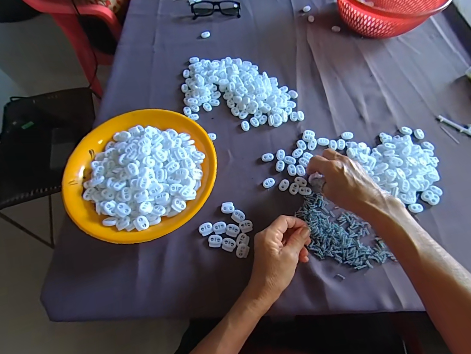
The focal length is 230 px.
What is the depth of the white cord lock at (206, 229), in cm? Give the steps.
Endpoints: (205, 222), (205, 236)
Actual size ≈ 2.2 cm
Size in pixels = 236 − 222 = 14 px
Distance = focal length × actual size ÷ size in pixels = 230 × 2.2 ÷ 14 = 36.1 cm
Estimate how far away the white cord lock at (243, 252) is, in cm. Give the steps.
Endpoints: (242, 243), (242, 258)
Actual size ≈ 2.3 cm
Size in pixels = 258 − 243 = 15 px
Distance = focal length × actual size ÷ size in pixels = 230 × 2.3 ÷ 15 = 35.3 cm
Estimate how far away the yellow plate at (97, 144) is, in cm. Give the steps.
Endpoints: (62, 178), (216, 178)
Actual size ≈ 26.2 cm
Size in pixels = 216 − 62 = 154 px
Distance = focal length × actual size ÷ size in pixels = 230 × 26.2 ÷ 154 = 39.1 cm
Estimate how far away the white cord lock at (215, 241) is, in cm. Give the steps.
Endpoints: (207, 239), (222, 239)
Actual size ≈ 2.4 cm
Size in pixels = 222 − 207 = 15 px
Distance = focal length × actual size ÷ size in pixels = 230 × 2.4 ÷ 15 = 36.8 cm
